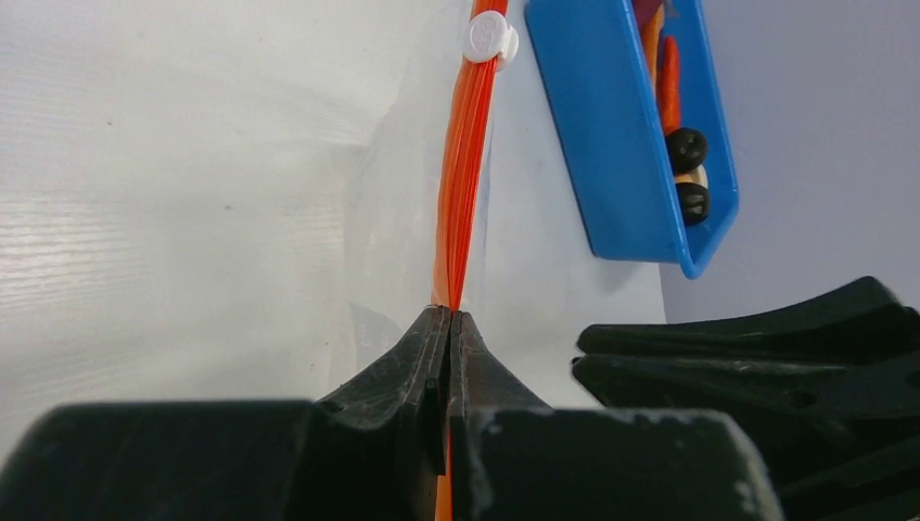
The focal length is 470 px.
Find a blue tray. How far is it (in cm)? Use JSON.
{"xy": [583, 29], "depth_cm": 51.8}
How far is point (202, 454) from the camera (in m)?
0.03
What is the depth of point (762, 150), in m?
0.73
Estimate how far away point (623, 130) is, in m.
0.52
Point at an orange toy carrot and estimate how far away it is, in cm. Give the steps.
Location: (668, 80)
Edge pixels: (667, 36), (670, 134)
Apparent span = sqrt((670 - 667)^2 + (134 - 36)^2) = 98 px
Physical span ≈ 14.4 cm
Depth = focal length * physical span / apparent span = 470 * 14.4 / 98 = 69.1 cm
